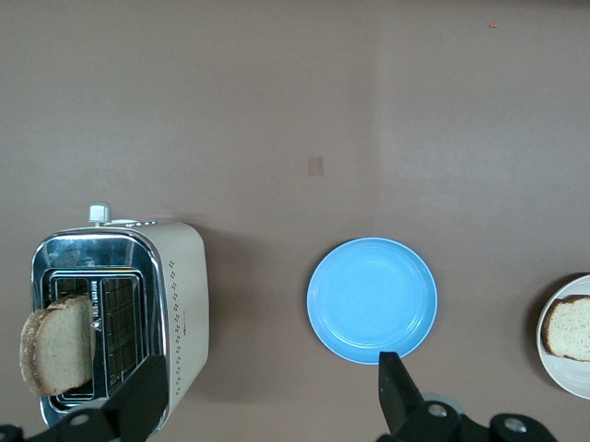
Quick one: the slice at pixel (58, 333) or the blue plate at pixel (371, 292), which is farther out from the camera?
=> the blue plate
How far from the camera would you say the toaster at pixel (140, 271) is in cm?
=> ~39.4 cm
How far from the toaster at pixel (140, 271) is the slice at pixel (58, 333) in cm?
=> ~10.7 cm
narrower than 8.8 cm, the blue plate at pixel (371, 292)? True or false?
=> false
